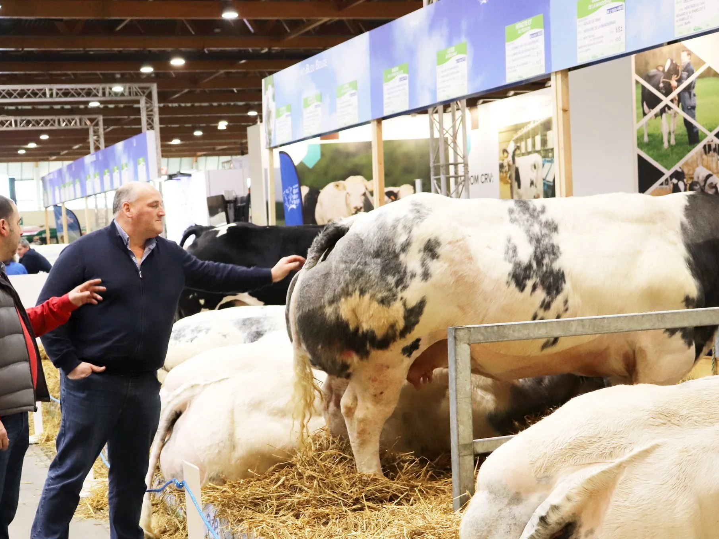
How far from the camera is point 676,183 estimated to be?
7207mm

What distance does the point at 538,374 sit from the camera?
11.5 feet

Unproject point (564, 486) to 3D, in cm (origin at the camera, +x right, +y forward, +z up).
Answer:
(45, 194, -48)

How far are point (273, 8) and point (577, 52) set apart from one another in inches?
349

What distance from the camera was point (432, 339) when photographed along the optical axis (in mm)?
3209

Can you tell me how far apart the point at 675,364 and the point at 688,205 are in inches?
25.9

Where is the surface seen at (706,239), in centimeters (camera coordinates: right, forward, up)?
(138, 355, 12)

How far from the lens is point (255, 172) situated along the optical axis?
16.8 meters

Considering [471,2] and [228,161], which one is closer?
[471,2]

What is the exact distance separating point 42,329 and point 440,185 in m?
7.78

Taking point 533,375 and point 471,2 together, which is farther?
point 471,2

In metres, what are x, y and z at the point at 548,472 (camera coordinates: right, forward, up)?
(0.43, 2.01, -0.46)

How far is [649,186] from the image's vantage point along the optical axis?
24.0 ft

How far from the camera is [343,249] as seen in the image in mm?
3206

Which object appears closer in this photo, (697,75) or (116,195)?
(116,195)

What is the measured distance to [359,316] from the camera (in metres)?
3.13

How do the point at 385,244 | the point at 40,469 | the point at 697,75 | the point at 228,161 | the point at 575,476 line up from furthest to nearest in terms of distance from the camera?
the point at 228,161, the point at 697,75, the point at 40,469, the point at 385,244, the point at 575,476

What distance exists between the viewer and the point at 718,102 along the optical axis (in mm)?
7235

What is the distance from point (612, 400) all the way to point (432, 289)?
1.09 meters

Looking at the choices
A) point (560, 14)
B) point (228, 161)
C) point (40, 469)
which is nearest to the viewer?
point (560, 14)

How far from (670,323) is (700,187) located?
493 cm

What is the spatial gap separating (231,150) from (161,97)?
17.0 metres

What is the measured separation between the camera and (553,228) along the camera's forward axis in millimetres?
3335
